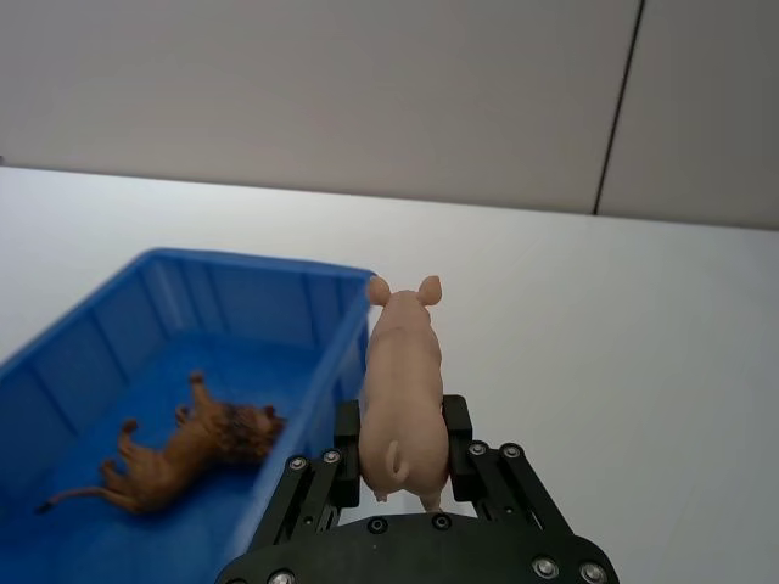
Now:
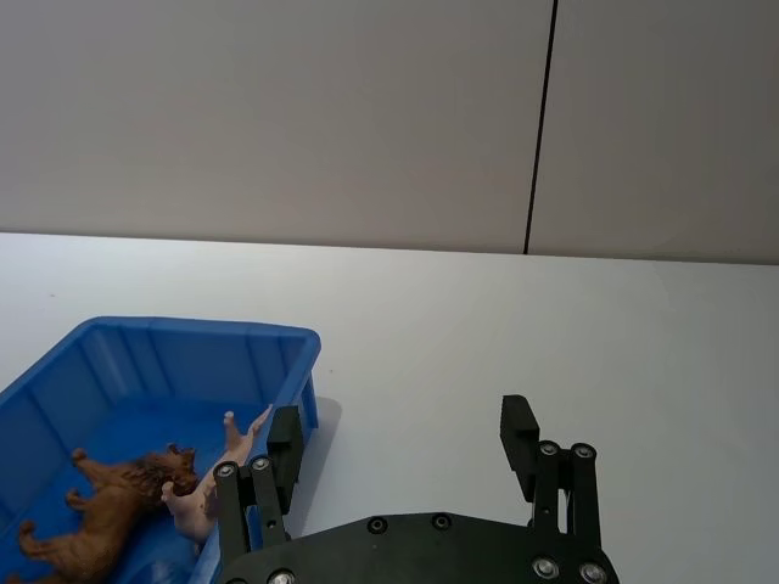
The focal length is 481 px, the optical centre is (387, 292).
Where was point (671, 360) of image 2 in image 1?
[758, 333]
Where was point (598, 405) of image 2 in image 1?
[672, 374]
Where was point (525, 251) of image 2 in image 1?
[595, 211]
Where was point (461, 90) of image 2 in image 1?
[541, 29]
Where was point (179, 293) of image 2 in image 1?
[235, 236]
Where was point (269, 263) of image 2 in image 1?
[325, 211]
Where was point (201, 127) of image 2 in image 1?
[262, 67]
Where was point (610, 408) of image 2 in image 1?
[686, 377]
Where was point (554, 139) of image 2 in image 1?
[640, 86]
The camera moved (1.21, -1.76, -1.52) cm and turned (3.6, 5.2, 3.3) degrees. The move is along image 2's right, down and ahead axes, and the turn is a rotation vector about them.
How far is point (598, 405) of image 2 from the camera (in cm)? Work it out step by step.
Match in image 1: (672, 374)
Lens distortion: small
Without the rotation = (672, 374) rotated by (-3.6, -5.2, -3.3) degrees = (624, 386)
Shift in x = 624 - 598 = 26 px
Pixels from centre = 624 - 387 = 237 px
Depth = (focal length * move right - pixels from centre * move ahead) / shift = (481 * 1.21 - 237 * (-1.52)) / 26 = (582.01 - (-360.24)) / 26 = 942.25 / 26 = 36.2 cm
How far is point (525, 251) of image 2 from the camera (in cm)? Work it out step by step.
Match in image 1: (595, 211)
Lens distortion: small
Without the rotation = (595, 211) rotated by (-3.6, -5.2, -3.3) degrees = (540, 234)
Shift in y = 234 - 251 = -17 px
Pixels from centre = 234 - 292 = -58 px
Depth = (focal length * move down - pixels from centre * move ahead) / shift = (481 * (-1.76) - (-58) * (-1.52)) / (-17) = (-846.56 - 88.16) / (-17) = -934.72 / (-17) = 55.0 cm
